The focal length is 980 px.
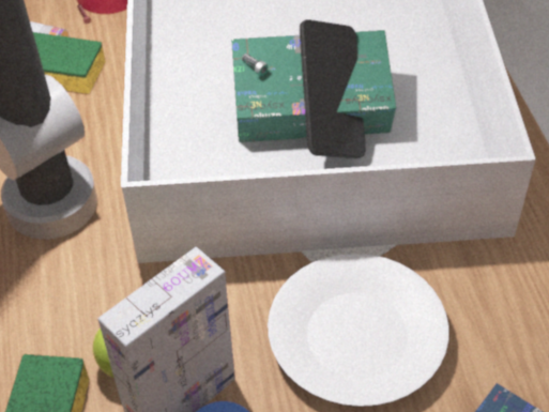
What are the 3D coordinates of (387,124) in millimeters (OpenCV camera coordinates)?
(130, -93, 1116)

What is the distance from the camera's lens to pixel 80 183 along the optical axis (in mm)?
1049

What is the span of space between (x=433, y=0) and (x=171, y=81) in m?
0.37

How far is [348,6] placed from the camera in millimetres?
1286

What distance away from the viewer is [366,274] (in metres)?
0.99

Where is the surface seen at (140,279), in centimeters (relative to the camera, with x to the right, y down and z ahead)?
(-13.8, 7.6, 100.8)

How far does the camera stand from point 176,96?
1181 mm

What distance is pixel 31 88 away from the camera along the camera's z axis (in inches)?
36.13

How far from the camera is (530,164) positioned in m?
0.95

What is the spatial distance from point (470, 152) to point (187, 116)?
33.3cm

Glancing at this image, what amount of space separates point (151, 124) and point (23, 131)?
0.757ft

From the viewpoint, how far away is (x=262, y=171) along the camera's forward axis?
1099mm

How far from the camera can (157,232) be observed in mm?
987

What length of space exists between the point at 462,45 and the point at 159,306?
593 millimetres

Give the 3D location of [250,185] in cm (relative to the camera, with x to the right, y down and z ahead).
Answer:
(-2.3, -2.0, 94.3)

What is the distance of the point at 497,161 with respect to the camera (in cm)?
94.3
